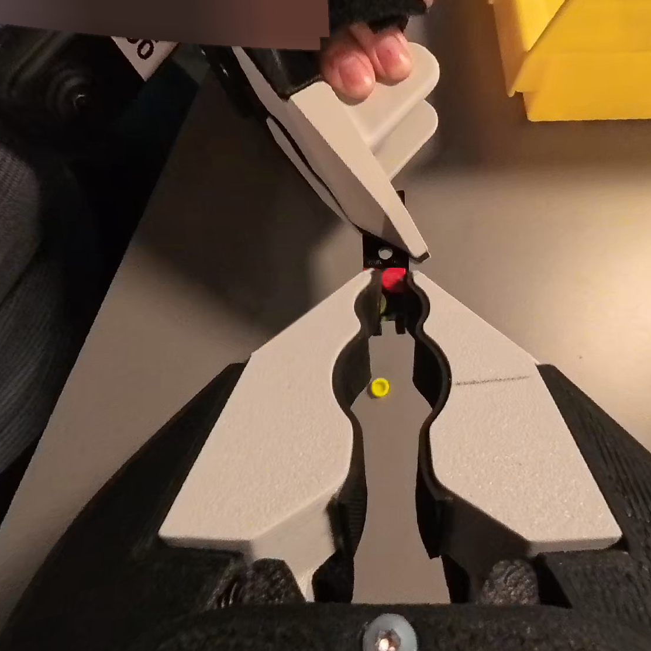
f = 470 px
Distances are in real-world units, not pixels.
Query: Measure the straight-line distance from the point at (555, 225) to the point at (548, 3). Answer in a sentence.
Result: The distance separating the point at (555, 225) and the point at (548, 3) is roughly 14.6 centimeters.
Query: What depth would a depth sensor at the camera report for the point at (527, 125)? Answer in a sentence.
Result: Relative to the camera, the point at (527, 125) sits at a depth of 23.9 centimeters.
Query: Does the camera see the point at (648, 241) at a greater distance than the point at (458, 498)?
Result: yes
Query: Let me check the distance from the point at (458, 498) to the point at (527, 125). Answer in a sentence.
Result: The direct distance between the point at (458, 498) and the point at (527, 125) works out to 23.6 centimeters.
